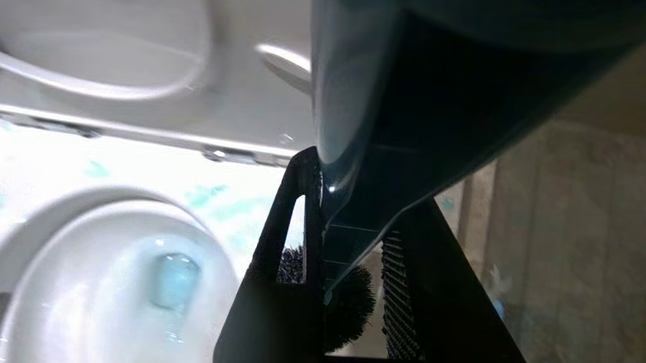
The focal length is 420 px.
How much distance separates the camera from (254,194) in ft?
1.458

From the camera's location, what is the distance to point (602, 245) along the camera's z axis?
83.3cm

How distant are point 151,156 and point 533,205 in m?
0.746

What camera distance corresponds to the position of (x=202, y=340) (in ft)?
1.690

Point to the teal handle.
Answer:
(411, 80)

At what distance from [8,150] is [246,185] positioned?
272 mm

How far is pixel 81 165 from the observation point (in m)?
0.445

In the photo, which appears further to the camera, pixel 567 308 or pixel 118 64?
pixel 567 308

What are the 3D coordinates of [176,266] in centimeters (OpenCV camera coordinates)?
(-19.6, 11.4, 54.1)

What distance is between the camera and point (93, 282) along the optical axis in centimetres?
51.8

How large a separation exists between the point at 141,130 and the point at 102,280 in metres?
0.234

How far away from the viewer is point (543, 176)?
879 mm

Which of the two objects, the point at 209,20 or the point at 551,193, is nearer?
the point at 209,20

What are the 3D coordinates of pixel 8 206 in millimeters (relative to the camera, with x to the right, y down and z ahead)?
(-341, 28, 429)

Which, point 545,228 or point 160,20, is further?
point 545,228

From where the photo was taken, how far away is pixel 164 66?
0.326 metres

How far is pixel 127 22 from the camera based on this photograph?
30.8 cm

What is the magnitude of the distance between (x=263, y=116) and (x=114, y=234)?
0.295m
